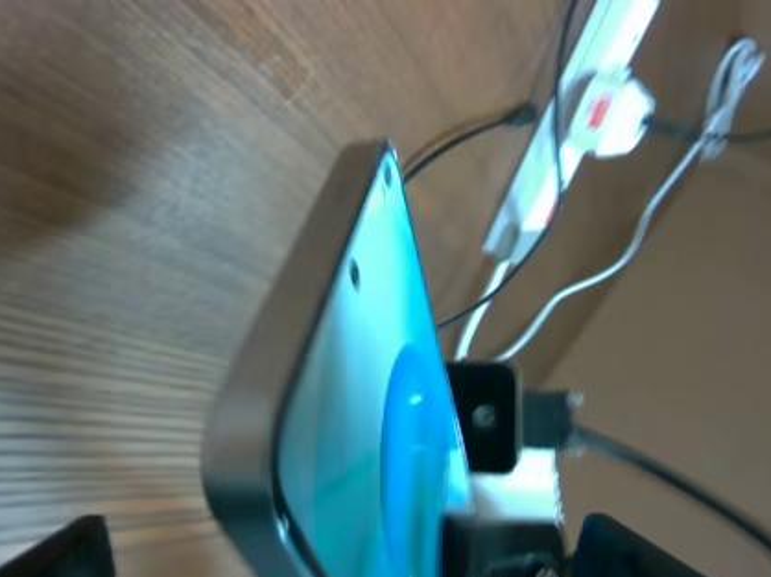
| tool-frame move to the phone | 0.000 m to the left, 0.026 m up and 0.016 m back |
